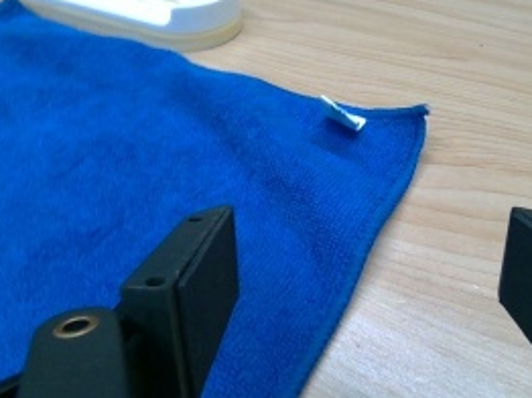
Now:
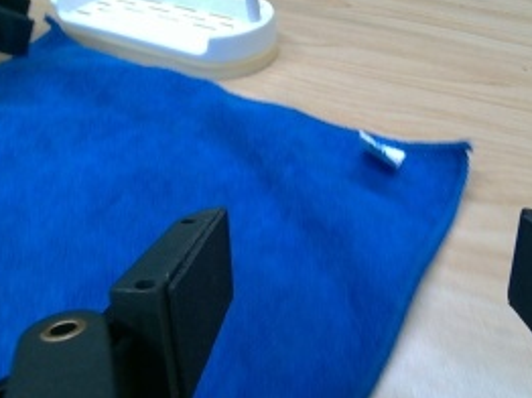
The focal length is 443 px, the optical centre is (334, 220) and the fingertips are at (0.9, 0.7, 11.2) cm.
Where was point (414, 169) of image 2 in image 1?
[375, 134]
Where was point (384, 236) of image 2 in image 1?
[345, 194]
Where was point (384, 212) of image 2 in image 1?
[345, 173]
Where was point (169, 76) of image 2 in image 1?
[131, 46]
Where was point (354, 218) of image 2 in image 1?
[316, 178]
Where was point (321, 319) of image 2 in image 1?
[284, 272]
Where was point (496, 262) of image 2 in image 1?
[451, 218]
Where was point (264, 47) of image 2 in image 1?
[229, 20]
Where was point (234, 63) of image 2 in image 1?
[198, 35]
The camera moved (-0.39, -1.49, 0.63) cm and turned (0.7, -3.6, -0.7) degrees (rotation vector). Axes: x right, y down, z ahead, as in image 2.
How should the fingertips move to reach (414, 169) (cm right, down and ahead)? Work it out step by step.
In image 1: (375, 134)
Lens distortion: small
Without the rotation = (375, 134) rotated by (-0.7, 3.6, 0.7) degrees = (404, 140)
Shift in y = 140 - 169 = -29 px
Pixels from centre = 140 - 220 = -80 px
Depth = (focal length * move down - pixels from centre * move ahead) / shift = (443 * (-1.49) - (-80) * 0.63) / (-29) = (-660.07 - (-50.4)) / (-29) = -609.67 / (-29) = 21.0 cm
Right of the camera = (x - centre x) * depth / focal length = (414 - 334) * 21.0 / 443 = 3.8 cm
Down from the camera = (y - centre y) * depth / focal length = (169 - 220) * 21.0 / 443 = -2.4 cm
Offset = (right, down, depth) - fingertips = (3.8, -2.4, 21.0) - (0.9, 0.7, 11.2) = (2.9, -3.1, 9.8) cm
Between the fingers? no
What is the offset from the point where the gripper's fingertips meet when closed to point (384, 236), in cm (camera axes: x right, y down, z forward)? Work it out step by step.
In image 1: (345, 194)
Lens distortion: small
Without the rotation = (345, 194) rotated by (-0.7, 3.6, 0.7) degrees = (373, 200)
Shift in y = 200 - 236 = -36 px
Pixels from centre = 200 - 220 = -20 px
Depth = (focal length * move down - pixels from centre * move ahead) / shift = (443 * (-1.49) - (-20) * 0.63) / (-36) = (-660.07 - (-12.6)) / (-36) = -647.47 / (-36) = 18.0 cm
Right of the camera = (x - centre x) * depth / focal length = (384 - 334) * 18.0 / 443 = 2.0 cm
Down from the camera = (y - centre y) * depth / focal length = (236 - 220) * 18.0 / 443 = 0.7 cm
Offset = (right, down, depth) - fingertips = (2.0, 0.7, 18.0) - (0.9, 0.7, 11.2) = (1.1, 0.0, 6.8) cm
Between the fingers? no
